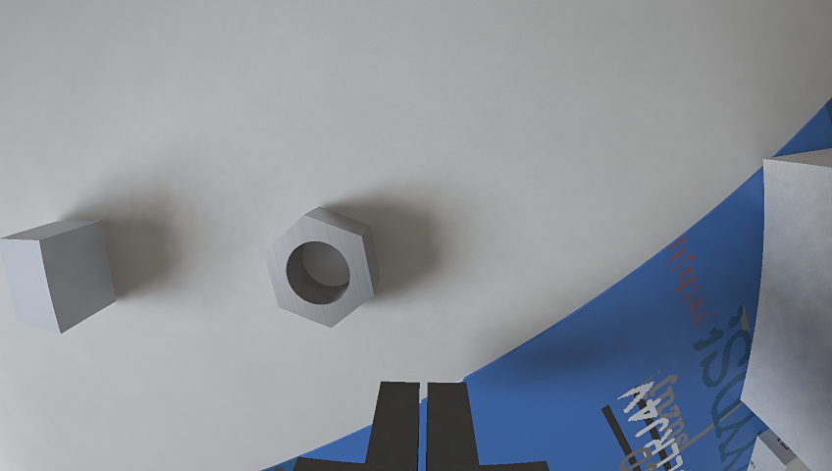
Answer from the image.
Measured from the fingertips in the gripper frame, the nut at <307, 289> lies 1.2 inches left, 1.1 inches up and 0.4 inches forward.
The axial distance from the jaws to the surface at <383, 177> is 0.7 inches.
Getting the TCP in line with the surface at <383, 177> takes 0.4 inches left and 2.3 inches up.
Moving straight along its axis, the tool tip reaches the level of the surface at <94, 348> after 0.8 inches.
